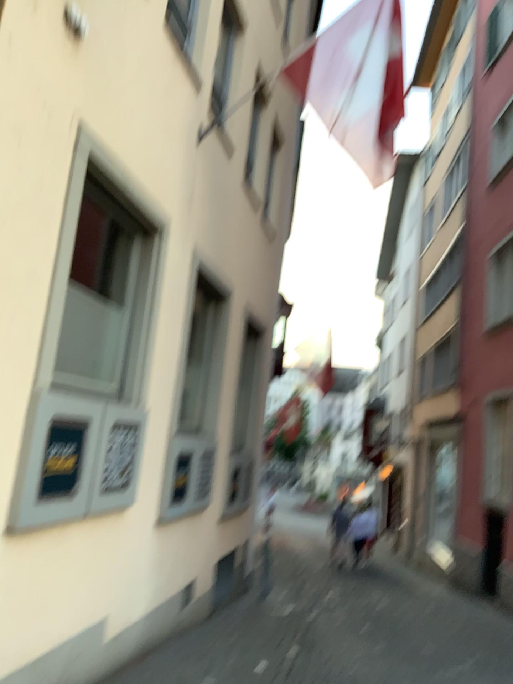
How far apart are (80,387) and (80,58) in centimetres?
185

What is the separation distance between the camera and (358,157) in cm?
479

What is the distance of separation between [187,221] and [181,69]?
123cm

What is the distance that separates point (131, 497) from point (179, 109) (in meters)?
3.08

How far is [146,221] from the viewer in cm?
430

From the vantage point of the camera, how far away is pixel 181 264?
4770mm

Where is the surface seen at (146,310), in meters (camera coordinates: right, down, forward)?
(-0.83, -0.19, 4.35)

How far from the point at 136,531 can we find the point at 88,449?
124 cm

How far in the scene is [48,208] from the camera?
9.67 ft

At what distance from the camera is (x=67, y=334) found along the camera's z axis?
3424mm

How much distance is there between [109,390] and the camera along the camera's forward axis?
377 cm

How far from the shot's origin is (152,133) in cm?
416

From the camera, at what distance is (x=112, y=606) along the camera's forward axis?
13.3 ft

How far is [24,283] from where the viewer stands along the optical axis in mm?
2809

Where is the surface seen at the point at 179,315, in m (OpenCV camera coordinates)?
(-0.64, -0.16, 4.78)

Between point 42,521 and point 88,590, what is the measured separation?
910 millimetres

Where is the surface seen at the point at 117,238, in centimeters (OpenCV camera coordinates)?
(-104, -73, 430)

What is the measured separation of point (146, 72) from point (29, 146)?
160 cm
